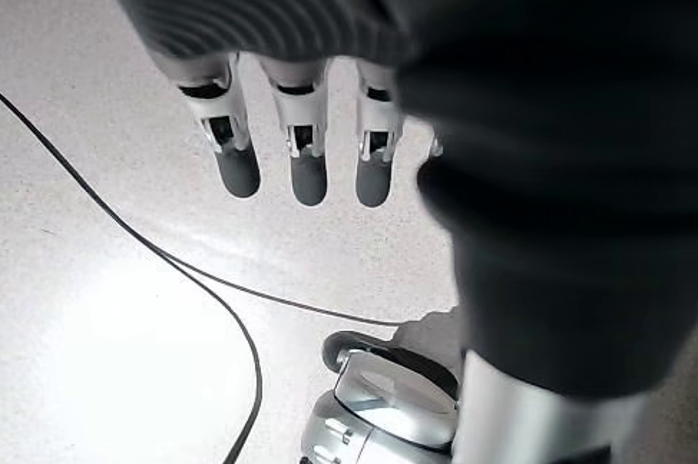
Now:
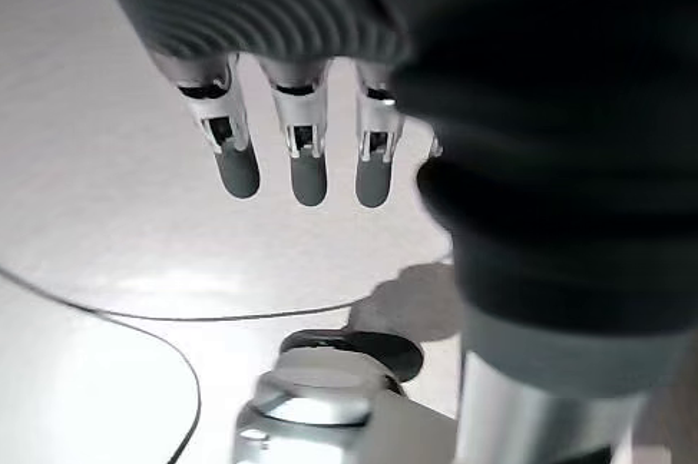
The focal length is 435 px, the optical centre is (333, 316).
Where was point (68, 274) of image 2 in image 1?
[152, 212]
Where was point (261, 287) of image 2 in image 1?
[326, 279]
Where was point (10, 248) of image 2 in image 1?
[107, 173]
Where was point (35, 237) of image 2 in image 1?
[133, 169]
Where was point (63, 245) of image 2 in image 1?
[156, 185]
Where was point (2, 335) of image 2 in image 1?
[73, 250]
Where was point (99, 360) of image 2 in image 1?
[155, 300]
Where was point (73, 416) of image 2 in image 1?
[114, 345]
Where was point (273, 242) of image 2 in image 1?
[350, 240]
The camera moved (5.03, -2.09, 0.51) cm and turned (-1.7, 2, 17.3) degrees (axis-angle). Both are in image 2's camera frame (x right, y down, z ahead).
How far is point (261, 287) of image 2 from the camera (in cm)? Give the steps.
Match in image 1: (326, 279)
Lens distortion: small
With the camera's turn undone = (326, 279) rotated by (1.7, -2, -17.3) degrees = (298, 272)
Parallax in x = 298 − 261 = 37 px
Pixels from centre = 298 − 333 = -35 px
Depth = (focal length × move right − pixels from centre × move ahead) ÷ parallax = (435 × 5.03 − (-35) × 0.51) ÷ 37 = (2188.05 − (-17.85)) ÷ 37 = 2205.9 ÷ 37 = 59.6 cm
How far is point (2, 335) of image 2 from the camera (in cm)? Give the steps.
Match in image 1: (73, 250)
Lens distortion: small
With the camera's turn undone = (73, 250) rotated by (1.7, -2, -17.3) degrees = (41, 320)
Parallax in x = 41 − 2 = 39 px
Pixels from centre = 41 − 333 = -292 px
Depth = (focal length × move right − pixels from centre × move ahead) ÷ parallax = (435 × 5.03 − (-292) × 0.51) ÷ 39 = (2188.05 − (-148.92)) ÷ 39 = 2336.97 ÷ 39 = 59.9 cm
